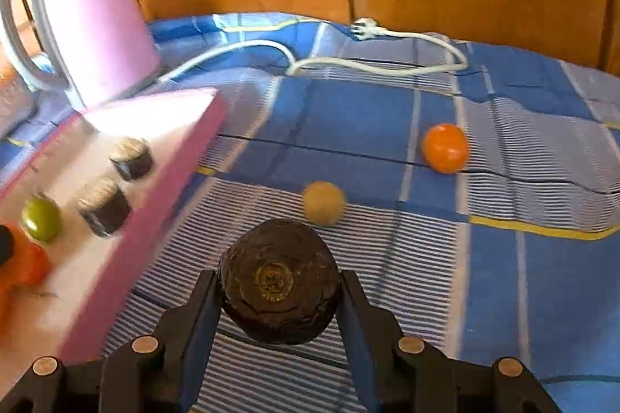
- Reading the picture as a north-up map, is the tan ball-shaped fruit at [323, 203] further north than the dark brown round fruit at [278, 280]?
- Yes
- A list sorted from nearest to farthest from the camera puts the tan ball-shaped fruit at [323, 203] before the dark brown round fruit at [278, 280]. Is that order correct or wrong?
- Wrong
